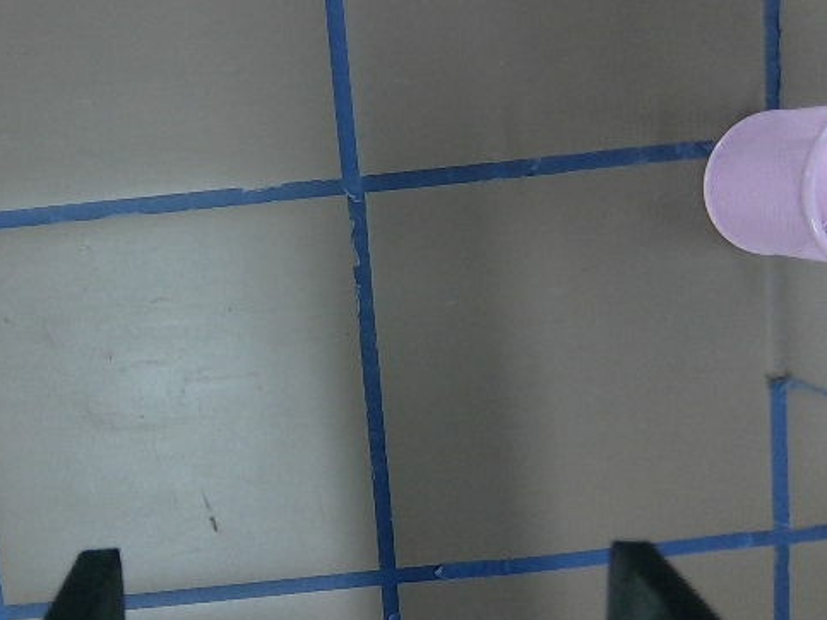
<question>Going sideways, which direction moves the gripper away from the cup: right or left?</question>
<answer>Left.</answer>
<question>Say the robot moves its gripper 100 mm forward in the direction it's pointing. Would the fingertips end up past where they'd be level with the cup? Reply YES or NO.</question>
<answer>NO.</answer>
<question>Based on this camera view, which vertical direction (up or down) moves the gripper away from the cup?</question>
<answer>Down.</answer>
